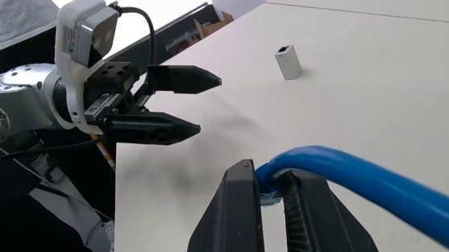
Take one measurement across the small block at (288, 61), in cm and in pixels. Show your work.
Real size ≈ 2.4 cm
Endpoints: (279, 66), (298, 58)
Size in pixels = sqrt((298 - 279)^2 + (66 - 58)^2) = 21 px
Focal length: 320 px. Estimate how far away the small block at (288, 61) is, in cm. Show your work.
Depth = focal length * real size / size in pixels = 320 * 2.4 / 21 = 36.6 cm
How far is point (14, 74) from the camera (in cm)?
31.4
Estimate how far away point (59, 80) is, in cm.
29.6
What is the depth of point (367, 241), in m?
0.066
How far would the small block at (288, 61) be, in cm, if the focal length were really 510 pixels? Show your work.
Depth = focal length * real size / size in pixels = 510 * 2.4 / 21 = 58.3 cm
